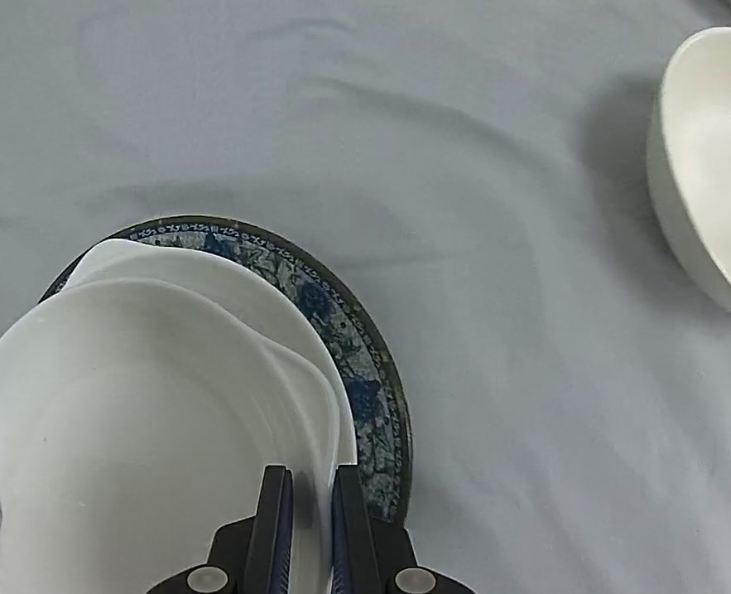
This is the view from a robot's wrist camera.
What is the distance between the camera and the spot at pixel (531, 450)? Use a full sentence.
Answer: The camera sees the spot at pixel (531, 450) at a depth of 16.4 centimeters.
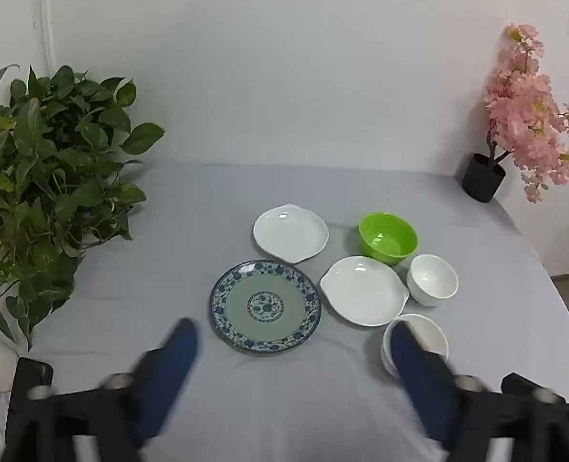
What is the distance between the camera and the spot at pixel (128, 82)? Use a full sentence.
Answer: The camera sees the spot at pixel (128, 82) at a depth of 53.7 centimeters.
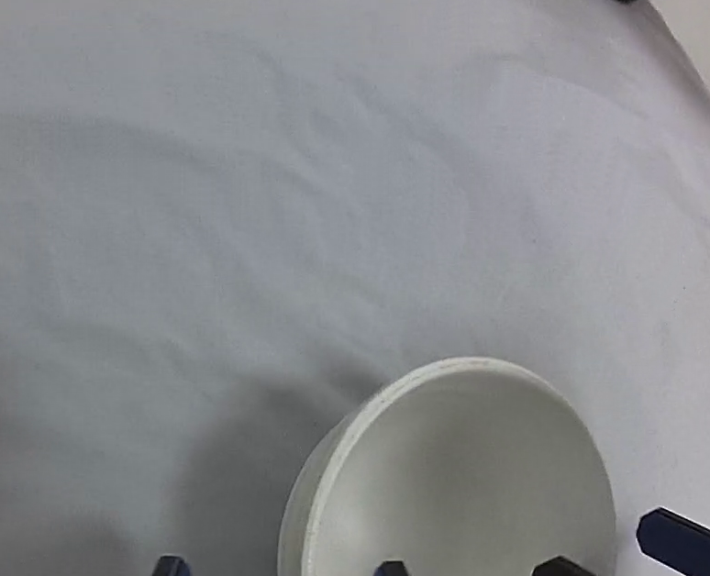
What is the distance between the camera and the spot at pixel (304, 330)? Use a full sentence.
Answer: The camera sees the spot at pixel (304, 330) at a depth of 17.9 centimeters.
